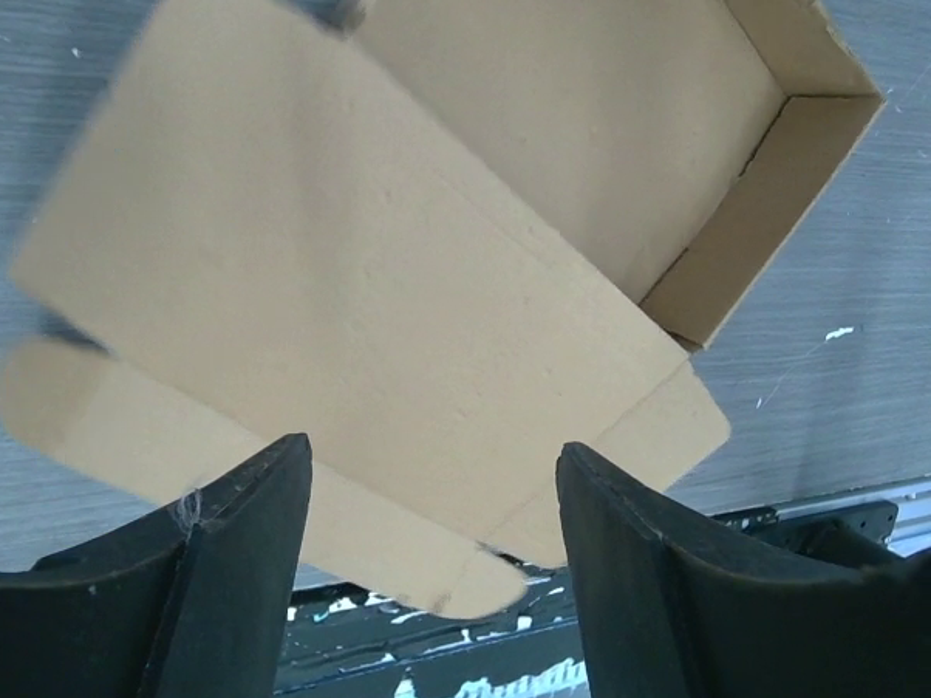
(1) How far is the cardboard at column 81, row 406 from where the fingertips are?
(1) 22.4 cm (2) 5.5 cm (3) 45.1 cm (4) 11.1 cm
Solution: 1
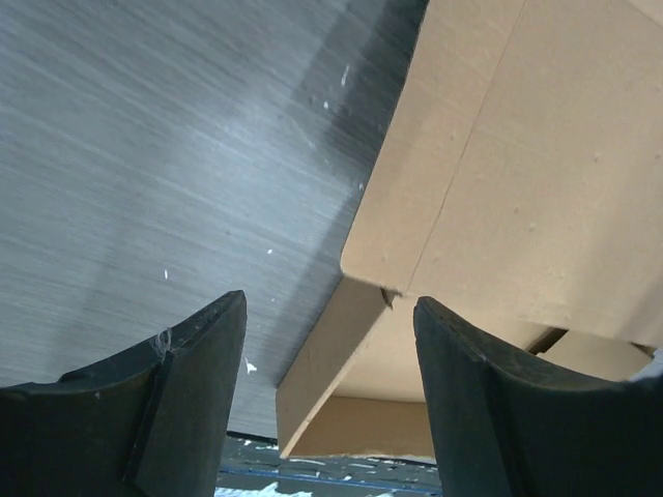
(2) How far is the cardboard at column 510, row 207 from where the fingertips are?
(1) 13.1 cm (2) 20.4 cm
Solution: 1
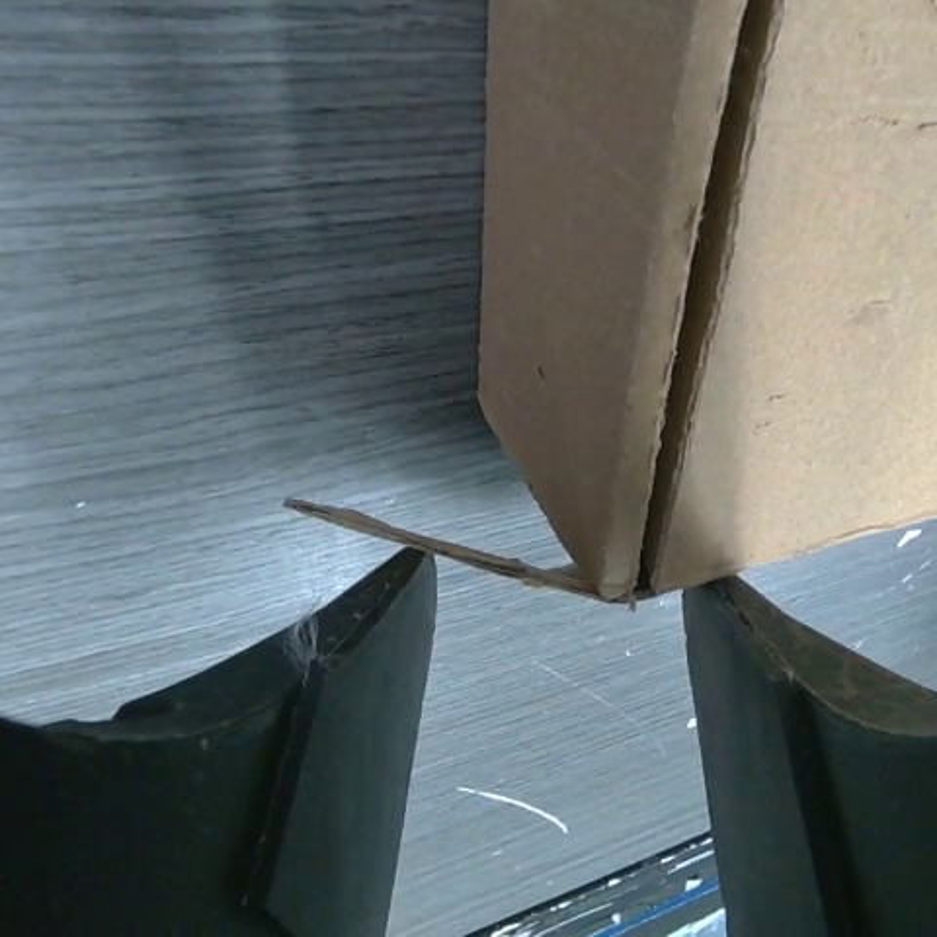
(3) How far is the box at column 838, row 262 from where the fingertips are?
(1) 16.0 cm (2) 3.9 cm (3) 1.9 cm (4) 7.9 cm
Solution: 4
